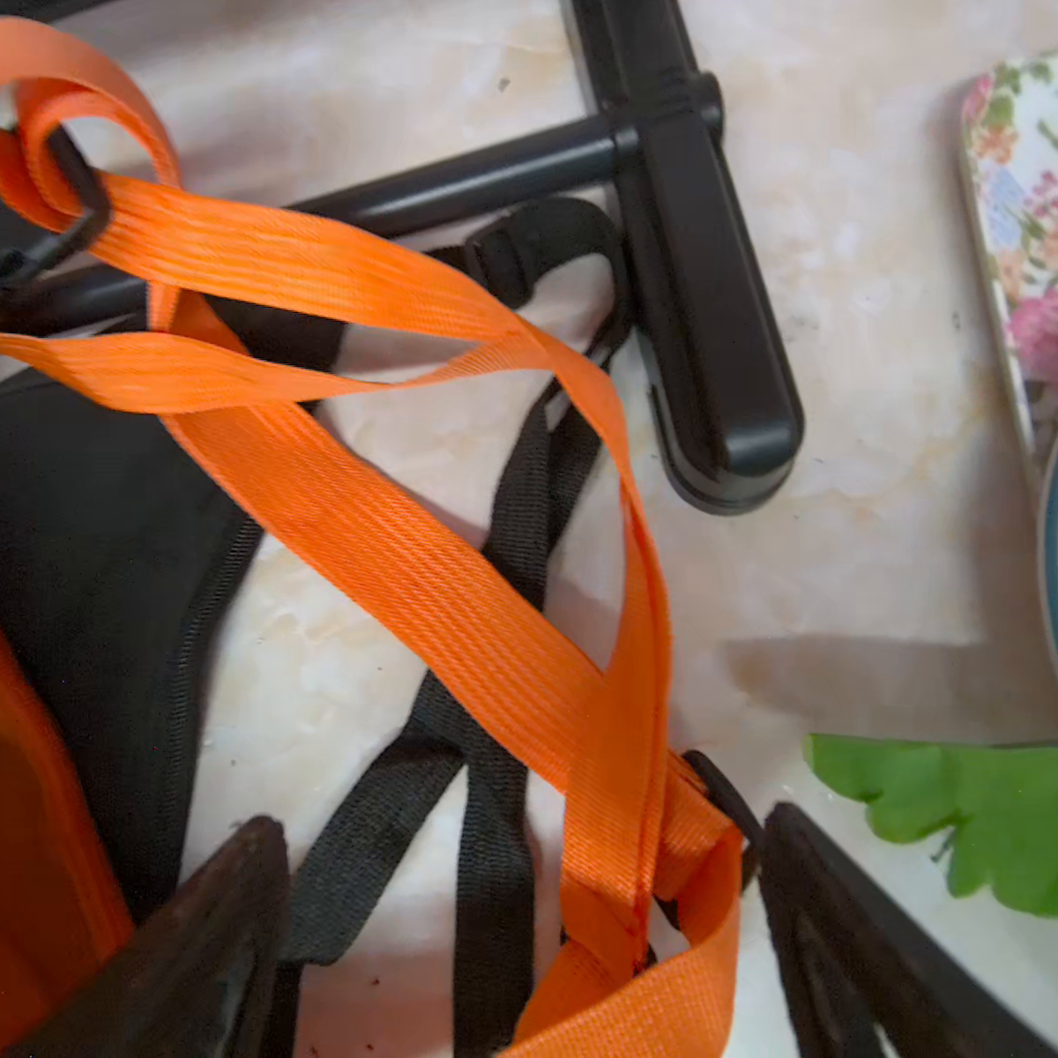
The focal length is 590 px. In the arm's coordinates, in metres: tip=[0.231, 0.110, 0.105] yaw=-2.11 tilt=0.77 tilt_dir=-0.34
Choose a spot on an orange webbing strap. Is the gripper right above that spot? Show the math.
Orange webbing strap: pixel (584, 721)
Going straight down, the gripper lands at: (577, 785)
Offset right in the picture ≈ 0.001 m
Offset up in the picture ≈ 0.016 m
Picture right, in the arm's axes = (cos(yaw), sin(yaw)) = (cos(-2.11), sin(-2.11)) = (-0.513, -0.858)
Picture up, in the arm's axes = (-sin(yaw), cos(yaw)) = (0.858, -0.513)
Move = offset right · picture right + offset up · picture up = 0.001 · (-0.513, -0.858) + 0.016 · (0.858, -0.513) = (0.013, -0.009) m
New position = tip + move = (0.231, 0.110) + (0.013, -0.009) = (0.244, 0.101) m
Length of the move = √(0.013² + (-0.009)²) = 0.016 m
Lined up (within 0.02 m)? 0.016 < 0.02, so yes
